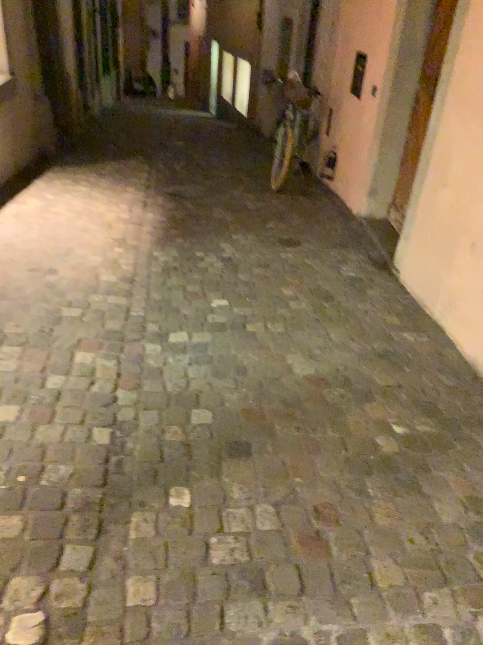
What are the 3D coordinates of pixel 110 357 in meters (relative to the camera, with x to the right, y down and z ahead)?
(-0.58, 0.19, 2.38)

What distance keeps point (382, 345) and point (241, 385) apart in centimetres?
81

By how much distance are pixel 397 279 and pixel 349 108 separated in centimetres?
200

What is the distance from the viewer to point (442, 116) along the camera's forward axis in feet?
9.26

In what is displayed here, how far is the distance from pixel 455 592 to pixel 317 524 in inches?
15.7

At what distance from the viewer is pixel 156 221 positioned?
4191 mm

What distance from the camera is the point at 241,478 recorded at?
5.68ft

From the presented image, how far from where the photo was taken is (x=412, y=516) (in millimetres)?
1618

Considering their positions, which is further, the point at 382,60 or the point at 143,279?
the point at 382,60

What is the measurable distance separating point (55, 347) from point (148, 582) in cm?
130

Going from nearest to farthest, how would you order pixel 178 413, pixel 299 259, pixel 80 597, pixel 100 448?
pixel 80 597
pixel 100 448
pixel 178 413
pixel 299 259

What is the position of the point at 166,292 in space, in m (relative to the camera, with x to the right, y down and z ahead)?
(-0.44, -0.14, 3.10)

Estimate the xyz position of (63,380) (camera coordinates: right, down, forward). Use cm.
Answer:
(-73, 27, 217)

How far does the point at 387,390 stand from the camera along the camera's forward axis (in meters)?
2.24

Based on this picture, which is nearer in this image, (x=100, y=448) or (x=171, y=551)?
(x=171, y=551)

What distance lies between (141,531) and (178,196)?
141 inches

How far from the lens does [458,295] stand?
2746 millimetres

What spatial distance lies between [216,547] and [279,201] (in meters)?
3.72

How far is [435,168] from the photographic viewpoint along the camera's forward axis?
2943mm

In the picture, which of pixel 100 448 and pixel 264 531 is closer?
pixel 264 531

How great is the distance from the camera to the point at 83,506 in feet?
5.19

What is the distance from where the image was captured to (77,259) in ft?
11.4

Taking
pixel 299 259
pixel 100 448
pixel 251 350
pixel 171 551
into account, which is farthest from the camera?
pixel 299 259
